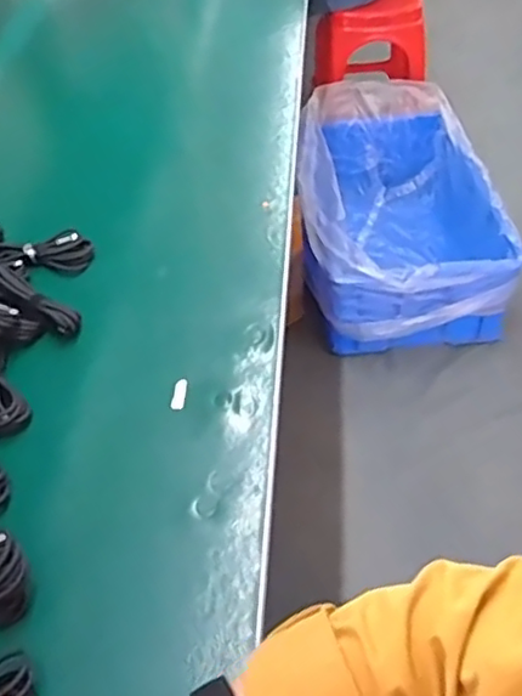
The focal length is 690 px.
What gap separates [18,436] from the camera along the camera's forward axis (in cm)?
61.9

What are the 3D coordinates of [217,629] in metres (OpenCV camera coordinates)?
(-0.029, 0.185, 0.499)

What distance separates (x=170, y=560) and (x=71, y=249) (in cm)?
35.4

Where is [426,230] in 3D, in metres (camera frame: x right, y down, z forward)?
(0.442, -0.317, 1.818)

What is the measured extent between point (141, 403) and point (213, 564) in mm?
163

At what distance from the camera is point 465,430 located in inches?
59.36

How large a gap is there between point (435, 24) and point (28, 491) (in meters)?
2.09

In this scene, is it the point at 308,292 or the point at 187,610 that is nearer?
the point at 187,610

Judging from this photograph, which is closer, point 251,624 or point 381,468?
point 251,624

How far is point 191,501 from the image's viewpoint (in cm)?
56.0

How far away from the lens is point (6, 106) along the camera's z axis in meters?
1.51

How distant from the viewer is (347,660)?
0.40 metres

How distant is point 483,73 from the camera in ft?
7.13

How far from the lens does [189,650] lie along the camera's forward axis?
0.49 m

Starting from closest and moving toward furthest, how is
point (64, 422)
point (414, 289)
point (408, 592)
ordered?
point (408, 592), point (64, 422), point (414, 289)

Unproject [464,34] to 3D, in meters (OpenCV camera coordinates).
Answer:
(0.671, -1.028, 2.144)

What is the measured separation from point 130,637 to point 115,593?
1.31 inches

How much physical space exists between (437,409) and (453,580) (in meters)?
1.15

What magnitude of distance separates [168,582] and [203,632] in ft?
0.14

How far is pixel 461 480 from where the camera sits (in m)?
1.45

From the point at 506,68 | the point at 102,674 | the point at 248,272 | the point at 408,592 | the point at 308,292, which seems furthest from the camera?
the point at 506,68

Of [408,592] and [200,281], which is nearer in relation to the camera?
[408,592]

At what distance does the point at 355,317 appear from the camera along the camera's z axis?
1462mm
